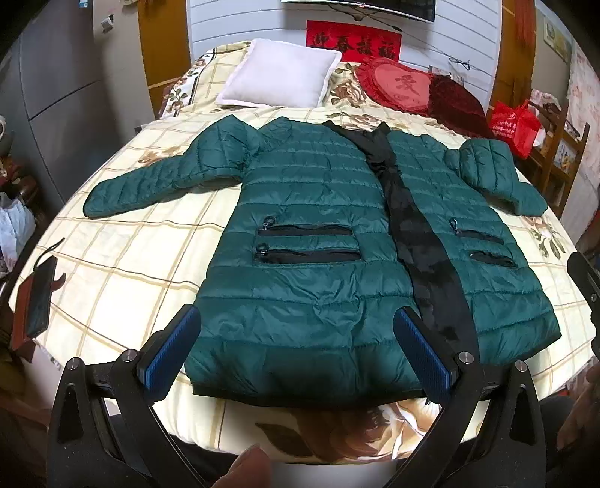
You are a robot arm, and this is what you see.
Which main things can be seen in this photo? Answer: A dark green quilted jacket, a bed with checked bedding, a white pillow, red cushions, a red sign and a red bag are in view.
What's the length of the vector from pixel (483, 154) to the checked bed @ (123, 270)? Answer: 72.6 cm.
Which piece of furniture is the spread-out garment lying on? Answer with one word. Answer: Bed
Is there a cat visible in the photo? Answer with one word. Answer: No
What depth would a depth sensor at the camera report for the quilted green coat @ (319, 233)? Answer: 27.3 cm.
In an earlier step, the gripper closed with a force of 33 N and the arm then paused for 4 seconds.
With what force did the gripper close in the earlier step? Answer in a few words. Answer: A force of 33 N
